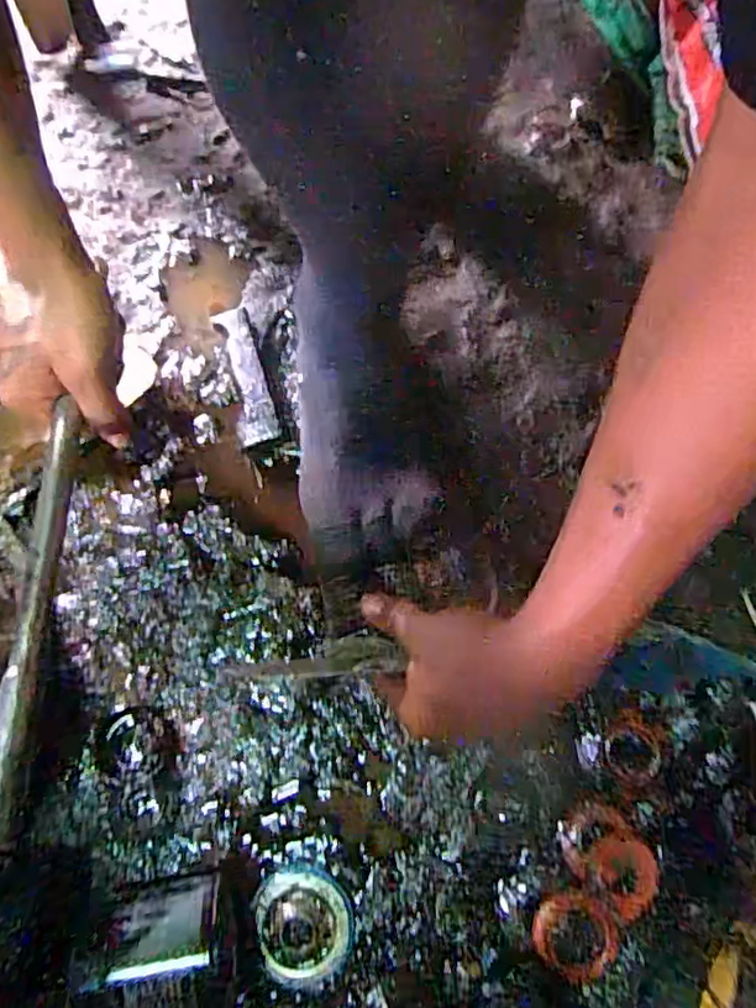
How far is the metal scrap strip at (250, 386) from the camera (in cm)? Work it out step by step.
Opposite edges: (228, 312), (263, 444)
Actual size ≈ 10.6 cm
Size in pixels = sqrt((263 - 228)^2 + (444 - 312)^2) = 137 px
Focal length ≈ 690 px
Depth = focal length * actual size / size in pixels = 690 * 10.6 / 137 = 53.4 cm
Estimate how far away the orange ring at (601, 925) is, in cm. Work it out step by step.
Opposite edges: (574, 889), (574, 983)
Actual size ≈ 5.9 cm
Size in pixels = 983 - 889 = 94 px
Depth = focal length * actual size / size in pixels = 690 * 5.9 / 94 = 43.3 cm
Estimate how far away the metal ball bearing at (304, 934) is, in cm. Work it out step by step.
Opposite edges: (304, 863), (304, 990)
Actual size ≈ 7.9 cm
Size in pixels = 990 - 863 = 127 px
Depth = focal length * actual size / size in pixels = 690 * 7.9 / 127 = 42.9 cm
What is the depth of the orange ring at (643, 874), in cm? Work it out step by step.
Opposite edges: (607, 835), (646, 911)
Actual size ≈ 5.4 cm
Size in pixels = sqrt((646 - 607)^2 + (911 - 835)^2) = 85 px
Depth = focal length * actual size / size in pixels = 690 * 5.4 / 85 = 43.8 cm
